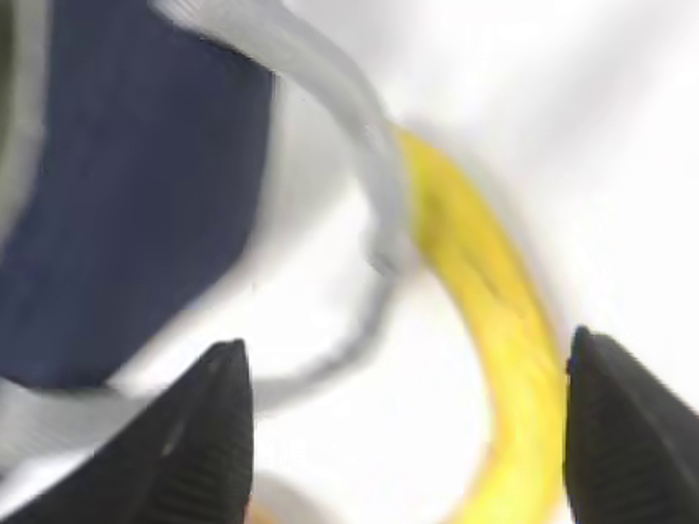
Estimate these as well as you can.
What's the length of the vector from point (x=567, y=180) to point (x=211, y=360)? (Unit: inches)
10.6

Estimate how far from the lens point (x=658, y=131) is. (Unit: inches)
13.3

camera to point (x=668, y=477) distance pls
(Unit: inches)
3.2

